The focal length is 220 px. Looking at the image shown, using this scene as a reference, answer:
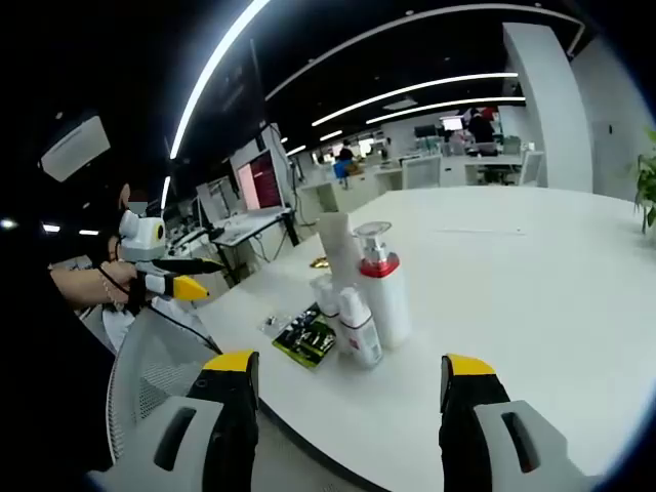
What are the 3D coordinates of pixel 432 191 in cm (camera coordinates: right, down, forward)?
(48.0, -32.7, 102.1)

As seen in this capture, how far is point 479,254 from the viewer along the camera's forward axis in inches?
15.79

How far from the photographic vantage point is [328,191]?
3622mm

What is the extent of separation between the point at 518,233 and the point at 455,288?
294mm

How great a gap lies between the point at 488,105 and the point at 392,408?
6.27 metres

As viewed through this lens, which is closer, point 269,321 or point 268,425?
point 268,425

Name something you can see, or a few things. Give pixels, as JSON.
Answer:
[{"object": "mesh chair", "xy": [152, 361]}]

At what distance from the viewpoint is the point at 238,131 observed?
2.039ft

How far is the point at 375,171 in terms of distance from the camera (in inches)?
111.93

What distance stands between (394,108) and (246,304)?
19.522ft

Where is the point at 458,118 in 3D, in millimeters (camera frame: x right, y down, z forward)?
(2909, -3323, 3927)

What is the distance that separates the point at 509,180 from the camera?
7.067 ft

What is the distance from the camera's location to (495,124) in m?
3.49

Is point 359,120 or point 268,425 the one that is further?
point 359,120

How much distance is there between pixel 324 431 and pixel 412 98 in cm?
620.1

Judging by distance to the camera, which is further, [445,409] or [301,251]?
[301,251]

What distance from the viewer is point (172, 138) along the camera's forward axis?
2.48m

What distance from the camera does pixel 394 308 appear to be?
0.24 metres
